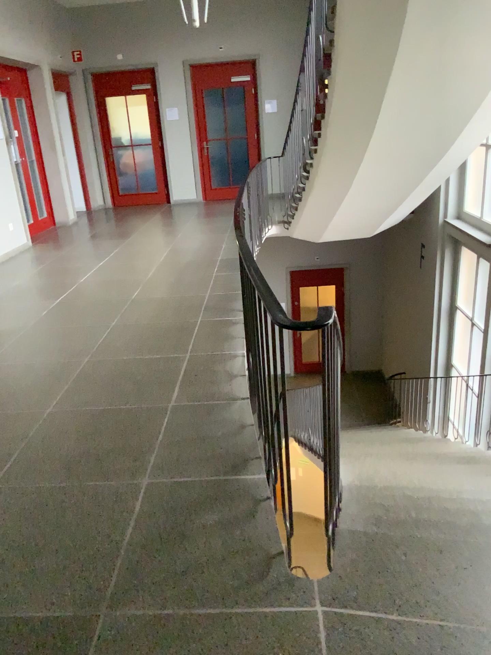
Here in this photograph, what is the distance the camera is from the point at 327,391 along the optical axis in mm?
1777

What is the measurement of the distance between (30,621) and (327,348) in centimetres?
127

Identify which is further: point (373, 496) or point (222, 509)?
point (373, 496)

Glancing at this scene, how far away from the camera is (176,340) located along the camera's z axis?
3.87 meters

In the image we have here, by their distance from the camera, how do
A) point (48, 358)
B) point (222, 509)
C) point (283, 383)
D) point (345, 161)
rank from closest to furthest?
1. point (283, 383)
2. point (222, 509)
3. point (48, 358)
4. point (345, 161)

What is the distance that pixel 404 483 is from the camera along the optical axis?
143 inches

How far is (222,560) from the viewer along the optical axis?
6.30ft

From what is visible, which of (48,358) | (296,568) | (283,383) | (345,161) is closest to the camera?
(283,383)

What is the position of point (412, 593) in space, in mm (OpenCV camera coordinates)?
(533, 870, 1729)

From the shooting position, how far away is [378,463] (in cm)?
450

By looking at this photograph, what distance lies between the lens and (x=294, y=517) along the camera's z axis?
1800 mm

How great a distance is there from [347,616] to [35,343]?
3.07 m

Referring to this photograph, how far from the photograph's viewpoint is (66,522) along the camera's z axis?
215 cm

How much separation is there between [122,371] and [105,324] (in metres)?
0.90

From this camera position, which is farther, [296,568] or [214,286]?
[214,286]

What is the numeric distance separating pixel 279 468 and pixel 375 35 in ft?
9.78

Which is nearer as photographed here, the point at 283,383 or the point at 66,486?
the point at 283,383

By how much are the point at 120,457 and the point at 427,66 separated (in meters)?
3.21

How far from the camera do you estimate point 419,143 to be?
15.6 ft

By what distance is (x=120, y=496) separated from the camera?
2281 mm

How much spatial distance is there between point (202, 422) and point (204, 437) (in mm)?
149

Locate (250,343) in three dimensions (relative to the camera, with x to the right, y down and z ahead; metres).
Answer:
(0.03, 0.10, 2.50)

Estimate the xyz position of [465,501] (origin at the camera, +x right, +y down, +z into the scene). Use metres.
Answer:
(1.10, 0.90, 2.70)
